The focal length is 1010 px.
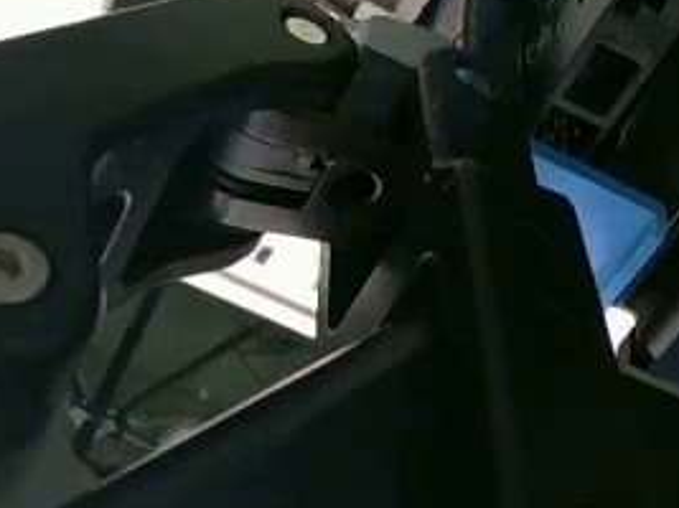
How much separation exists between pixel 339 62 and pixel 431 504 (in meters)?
0.054

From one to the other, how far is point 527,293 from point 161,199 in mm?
40

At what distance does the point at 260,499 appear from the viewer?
0.072 m

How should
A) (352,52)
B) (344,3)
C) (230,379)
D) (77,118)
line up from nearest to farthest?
1. (77,118)
2. (352,52)
3. (344,3)
4. (230,379)

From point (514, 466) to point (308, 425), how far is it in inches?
0.61

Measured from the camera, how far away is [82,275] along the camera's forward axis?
0.079 metres

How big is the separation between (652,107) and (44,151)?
0.075 meters

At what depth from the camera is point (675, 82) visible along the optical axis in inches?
4.83

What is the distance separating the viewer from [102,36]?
0.101m

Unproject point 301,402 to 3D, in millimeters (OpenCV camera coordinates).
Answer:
(-3, 11, 79)

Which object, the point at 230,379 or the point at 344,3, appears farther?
the point at 230,379

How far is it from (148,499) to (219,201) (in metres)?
0.048

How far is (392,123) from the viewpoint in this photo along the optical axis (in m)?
0.121

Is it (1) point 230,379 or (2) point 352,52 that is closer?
(2) point 352,52

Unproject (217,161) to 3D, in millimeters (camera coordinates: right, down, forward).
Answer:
(-13, -10, 111)

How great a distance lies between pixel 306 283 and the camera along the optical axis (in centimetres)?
64.2

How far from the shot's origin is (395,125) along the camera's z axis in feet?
0.398

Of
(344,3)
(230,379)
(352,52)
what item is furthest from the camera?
(230,379)

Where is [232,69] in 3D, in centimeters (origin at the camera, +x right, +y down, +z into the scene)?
(-1.1, -1.9, 10.3)

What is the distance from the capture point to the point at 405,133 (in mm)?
121

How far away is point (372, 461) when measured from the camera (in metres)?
0.077
